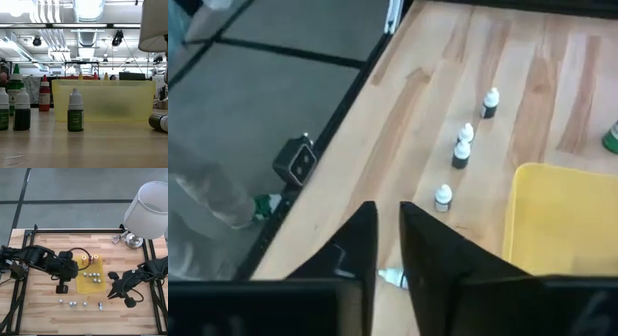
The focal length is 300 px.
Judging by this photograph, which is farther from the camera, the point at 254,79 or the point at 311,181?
the point at 254,79

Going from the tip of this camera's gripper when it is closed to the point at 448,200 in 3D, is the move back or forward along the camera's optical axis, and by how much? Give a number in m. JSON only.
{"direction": "forward", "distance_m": 0.237}

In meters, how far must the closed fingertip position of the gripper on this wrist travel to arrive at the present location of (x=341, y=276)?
0.053

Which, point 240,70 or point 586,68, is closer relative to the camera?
point 586,68

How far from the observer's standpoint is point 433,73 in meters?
0.490

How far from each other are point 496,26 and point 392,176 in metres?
0.338

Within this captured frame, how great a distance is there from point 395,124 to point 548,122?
204mm

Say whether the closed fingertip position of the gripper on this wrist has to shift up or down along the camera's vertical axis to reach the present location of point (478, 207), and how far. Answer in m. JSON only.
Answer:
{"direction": "down", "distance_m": 0.029}

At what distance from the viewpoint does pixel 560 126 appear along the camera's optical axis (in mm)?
421

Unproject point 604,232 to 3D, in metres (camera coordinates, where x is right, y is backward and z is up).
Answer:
(0.224, -0.345, -0.069)

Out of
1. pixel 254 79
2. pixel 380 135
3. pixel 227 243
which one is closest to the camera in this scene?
pixel 380 135

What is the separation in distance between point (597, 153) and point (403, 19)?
0.388m

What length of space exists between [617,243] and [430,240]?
349 millimetres

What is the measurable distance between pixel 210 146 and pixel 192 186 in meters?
0.700

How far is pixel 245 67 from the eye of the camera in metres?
1.837

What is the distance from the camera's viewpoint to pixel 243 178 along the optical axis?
1.412 meters

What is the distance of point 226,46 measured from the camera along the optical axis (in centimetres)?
198.1

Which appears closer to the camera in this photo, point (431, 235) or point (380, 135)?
point (431, 235)

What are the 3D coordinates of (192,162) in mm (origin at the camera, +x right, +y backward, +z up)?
(-617, -882, 16)

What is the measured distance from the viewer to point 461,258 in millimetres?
69

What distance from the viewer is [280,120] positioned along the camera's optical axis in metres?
1.589

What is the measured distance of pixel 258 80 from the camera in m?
1.766

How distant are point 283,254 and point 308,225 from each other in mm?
45

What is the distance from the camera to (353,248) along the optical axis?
70mm

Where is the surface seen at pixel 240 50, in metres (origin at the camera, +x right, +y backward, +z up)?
(-1.017, -1.933, 0.787)

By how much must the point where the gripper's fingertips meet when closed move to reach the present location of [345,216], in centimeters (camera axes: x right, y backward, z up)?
(-5.9, -26.4, -4.3)

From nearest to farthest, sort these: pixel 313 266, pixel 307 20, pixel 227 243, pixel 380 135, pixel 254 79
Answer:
pixel 313 266 < pixel 380 135 < pixel 227 243 < pixel 254 79 < pixel 307 20
